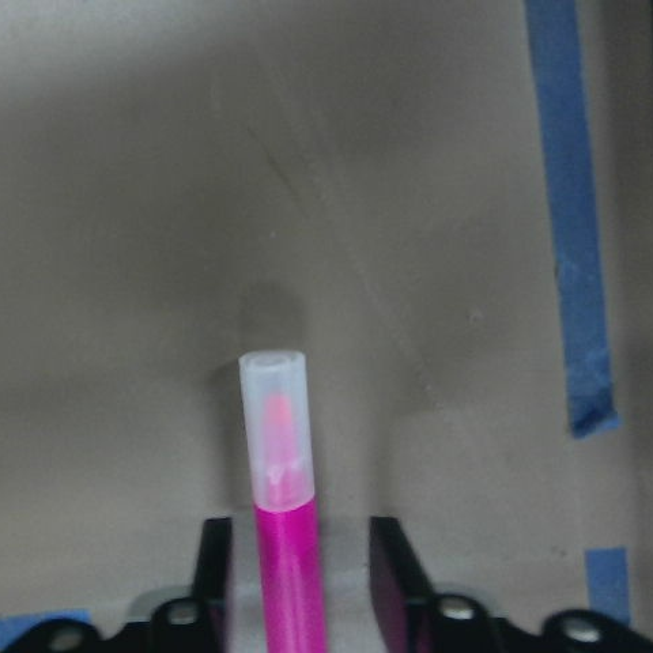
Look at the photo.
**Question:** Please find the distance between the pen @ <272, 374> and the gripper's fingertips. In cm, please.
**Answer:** 5 cm

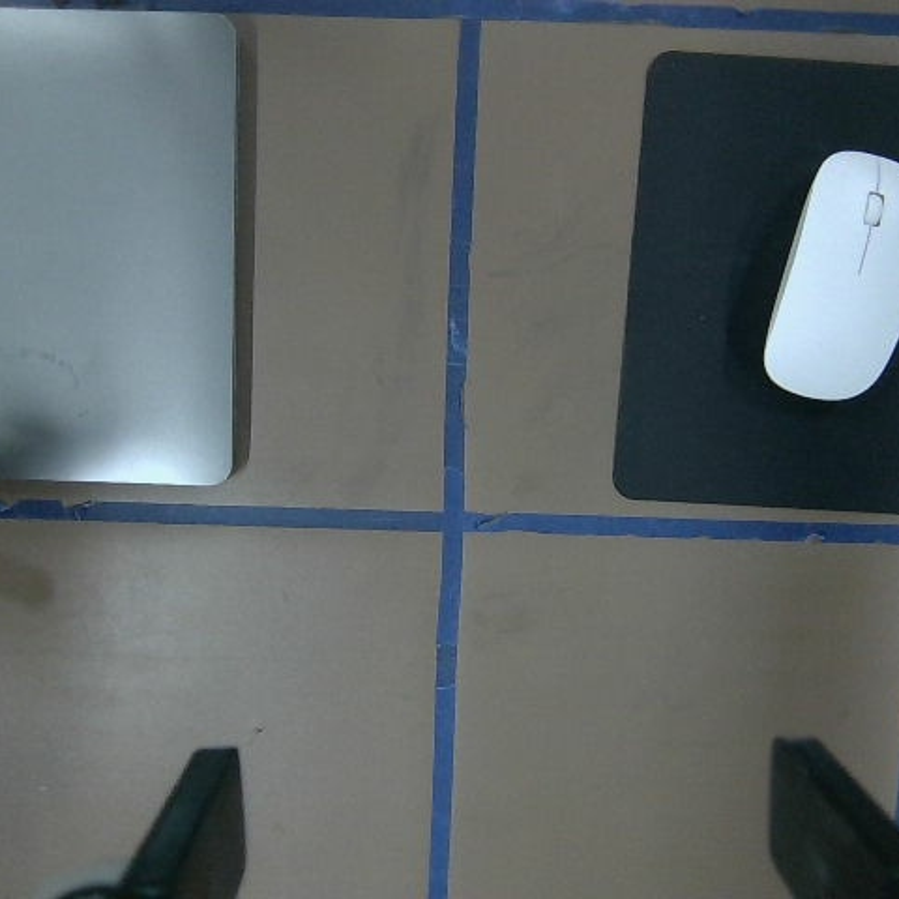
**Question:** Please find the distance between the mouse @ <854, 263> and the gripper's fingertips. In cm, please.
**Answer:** 32 cm

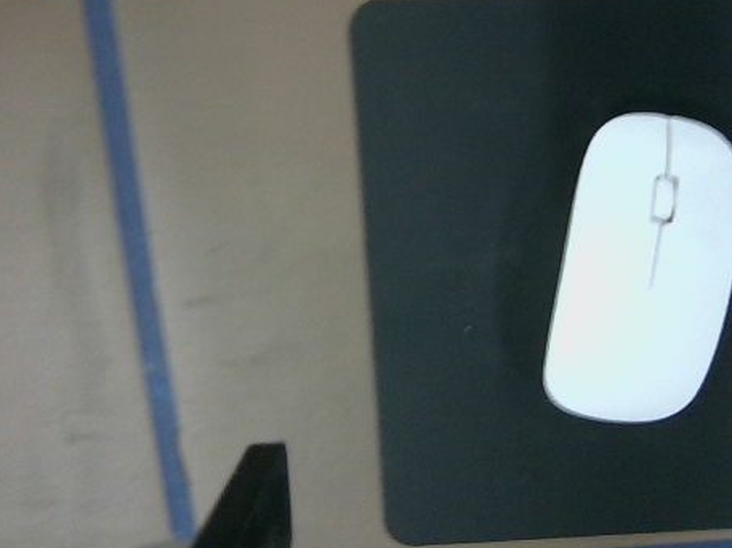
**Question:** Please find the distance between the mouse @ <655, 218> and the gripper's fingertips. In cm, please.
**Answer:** 11 cm

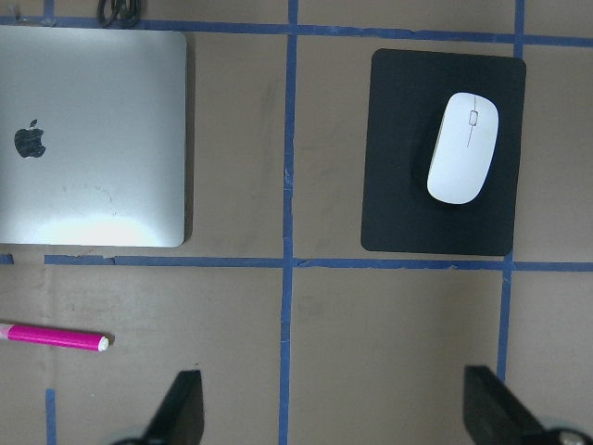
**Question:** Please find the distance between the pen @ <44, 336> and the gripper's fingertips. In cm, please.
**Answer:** 39 cm

